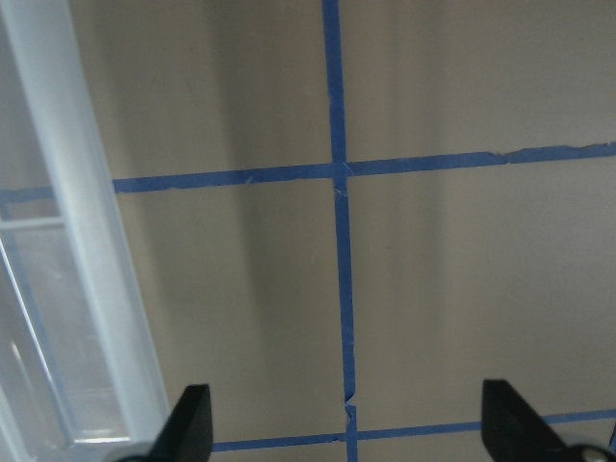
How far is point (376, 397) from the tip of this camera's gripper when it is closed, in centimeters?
24.2

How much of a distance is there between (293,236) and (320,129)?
7.9 cm

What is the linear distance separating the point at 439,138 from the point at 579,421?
0.298 meters

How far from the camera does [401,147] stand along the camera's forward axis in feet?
0.997

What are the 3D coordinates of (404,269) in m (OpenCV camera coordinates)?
(0.071, 0.029, 0.338)

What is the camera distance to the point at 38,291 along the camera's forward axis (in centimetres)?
33.3

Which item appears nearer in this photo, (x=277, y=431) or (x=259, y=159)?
(x=259, y=159)

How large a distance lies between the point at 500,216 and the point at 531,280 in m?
0.063

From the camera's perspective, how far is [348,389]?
1.239 feet

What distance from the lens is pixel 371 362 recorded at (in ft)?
1.208

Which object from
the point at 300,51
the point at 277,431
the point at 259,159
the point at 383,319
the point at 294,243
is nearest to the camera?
the point at 300,51

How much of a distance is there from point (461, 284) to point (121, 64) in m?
0.283

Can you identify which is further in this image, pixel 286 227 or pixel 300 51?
pixel 286 227

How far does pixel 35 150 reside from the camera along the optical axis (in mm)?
295

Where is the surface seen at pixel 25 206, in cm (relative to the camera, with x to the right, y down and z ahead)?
(-19.7, -1.7, 30.9)

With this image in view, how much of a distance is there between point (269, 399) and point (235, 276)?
119 millimetres

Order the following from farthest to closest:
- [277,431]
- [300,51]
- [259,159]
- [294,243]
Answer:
[277,431] → [294,243] → [259,159] → [300,51]

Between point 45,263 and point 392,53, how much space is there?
282 mm

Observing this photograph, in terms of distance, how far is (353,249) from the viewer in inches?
13.01

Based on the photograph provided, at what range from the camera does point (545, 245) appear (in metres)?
0.335

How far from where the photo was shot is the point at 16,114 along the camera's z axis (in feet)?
0.940

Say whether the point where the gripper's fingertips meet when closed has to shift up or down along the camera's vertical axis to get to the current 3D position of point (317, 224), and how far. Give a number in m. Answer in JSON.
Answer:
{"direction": "up", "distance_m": 0.062}

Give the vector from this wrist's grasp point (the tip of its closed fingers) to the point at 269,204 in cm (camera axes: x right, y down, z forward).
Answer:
(-4.0, -7.6, 15.5)

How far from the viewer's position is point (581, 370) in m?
0.379

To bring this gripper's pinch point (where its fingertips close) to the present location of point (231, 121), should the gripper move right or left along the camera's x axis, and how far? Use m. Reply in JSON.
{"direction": "left", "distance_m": 0.063}

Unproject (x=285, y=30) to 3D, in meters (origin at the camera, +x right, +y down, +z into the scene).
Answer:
(-0.015, -0.123, 0.275)

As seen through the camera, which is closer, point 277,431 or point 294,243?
point 294,243
